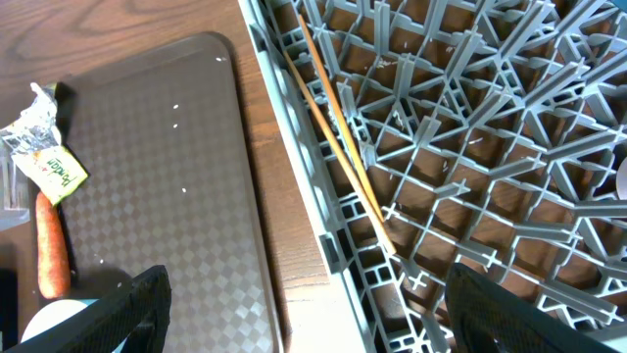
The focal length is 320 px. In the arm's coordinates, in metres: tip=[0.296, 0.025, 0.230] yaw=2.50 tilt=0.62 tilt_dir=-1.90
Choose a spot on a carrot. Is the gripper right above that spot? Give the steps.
Carrot: at (53, 271)
Spot straight below the gripper: (360, 245)
Offset right in the image ~ -0.357 m
Offset up in the image ~ -0.038 m
Image right, in the arm's axes = (cos(yaw), sin(yaw)) = (cos(2.50), sin(2.50)) = (-0.801, 0.598)
Image up, in the arm's axes = (-sin(yaw), cos(yaw)) = (-0.598, -0.801)
Move = offset right * image right + offset up * image up = -0.357 * (-0.801, 0.598) + (-0.038) * (-0.598, -0.801) = (0.309, -0.183) m
Goal = tip + move = (0.296, 0.025) + (0.309, -0.183) = (0.605, -0.158) m
Distance to move = sqrt(0.309**2 + (-0.183)**2) = 0.359 m
Lined up (within 0.02 m)? 0.359 >= 0.02, so no
